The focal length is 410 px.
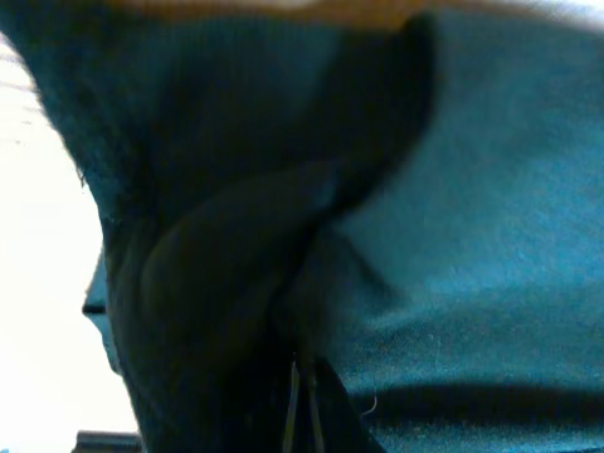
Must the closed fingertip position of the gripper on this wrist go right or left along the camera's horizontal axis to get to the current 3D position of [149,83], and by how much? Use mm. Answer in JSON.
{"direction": "left", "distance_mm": 46}

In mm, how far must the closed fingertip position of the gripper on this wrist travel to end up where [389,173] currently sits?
73

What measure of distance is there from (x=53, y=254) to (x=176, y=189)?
0.269 feet

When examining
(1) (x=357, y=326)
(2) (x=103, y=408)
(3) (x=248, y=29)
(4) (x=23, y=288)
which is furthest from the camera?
(2) (x=103, y=408)

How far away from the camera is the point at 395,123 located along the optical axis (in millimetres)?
128

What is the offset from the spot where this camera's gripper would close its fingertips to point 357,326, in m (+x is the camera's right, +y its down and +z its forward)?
(0.022, 0.006, 0.066)

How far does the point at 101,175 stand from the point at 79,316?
4.42 inches

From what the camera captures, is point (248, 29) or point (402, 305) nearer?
point (248, 29)

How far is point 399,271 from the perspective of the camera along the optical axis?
155mm

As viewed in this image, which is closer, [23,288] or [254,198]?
[254,198]

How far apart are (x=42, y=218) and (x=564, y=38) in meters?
0.193

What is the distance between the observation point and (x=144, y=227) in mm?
150

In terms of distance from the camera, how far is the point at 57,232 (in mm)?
171

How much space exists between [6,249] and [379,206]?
0.162 metres

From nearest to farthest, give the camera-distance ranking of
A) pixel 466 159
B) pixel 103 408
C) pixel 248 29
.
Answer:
pixel 248 29 < pixel 466 159 < pixel 103 408

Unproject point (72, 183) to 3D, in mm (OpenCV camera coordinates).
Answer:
(-85, -16, 152)

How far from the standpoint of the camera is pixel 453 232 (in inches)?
5.84

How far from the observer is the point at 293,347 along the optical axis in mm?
156

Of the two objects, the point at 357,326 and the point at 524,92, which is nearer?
the point at 524,92

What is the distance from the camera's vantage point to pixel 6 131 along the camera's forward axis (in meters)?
0.135

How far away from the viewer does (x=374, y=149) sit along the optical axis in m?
0.134

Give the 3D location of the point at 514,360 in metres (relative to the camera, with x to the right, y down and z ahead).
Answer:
(0.097, 0.061, 0.185)

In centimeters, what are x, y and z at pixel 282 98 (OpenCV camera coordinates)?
(-0.6, -3.9, 12.5)

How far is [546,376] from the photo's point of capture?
19.2 centimetres

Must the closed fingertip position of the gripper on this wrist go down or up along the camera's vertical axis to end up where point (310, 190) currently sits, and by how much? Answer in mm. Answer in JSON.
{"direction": "up", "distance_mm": 46}

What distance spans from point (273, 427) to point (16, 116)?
0.427ft

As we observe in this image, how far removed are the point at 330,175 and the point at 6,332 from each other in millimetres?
215
